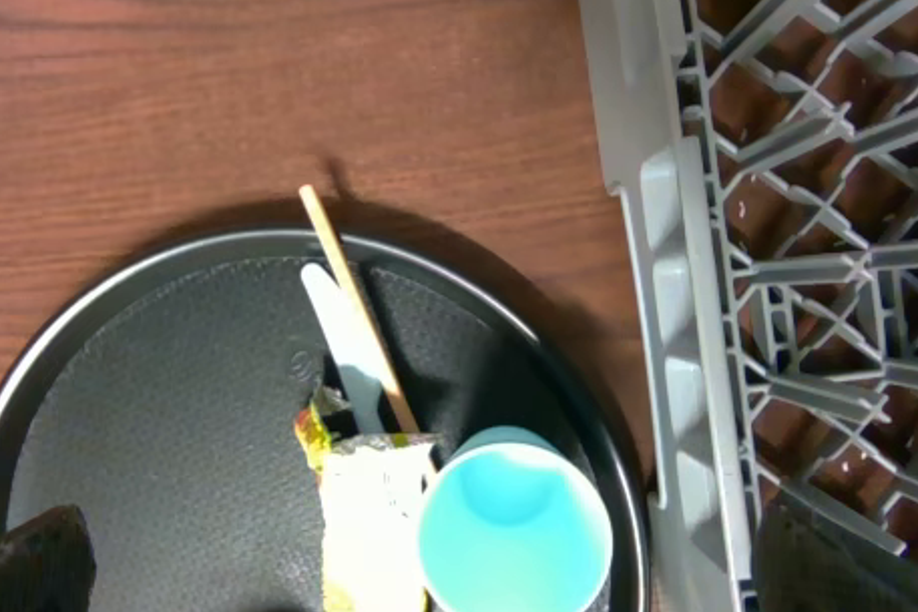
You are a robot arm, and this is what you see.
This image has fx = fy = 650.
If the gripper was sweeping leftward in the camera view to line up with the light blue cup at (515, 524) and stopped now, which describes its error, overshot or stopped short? overshot
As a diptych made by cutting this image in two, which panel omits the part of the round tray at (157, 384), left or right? right
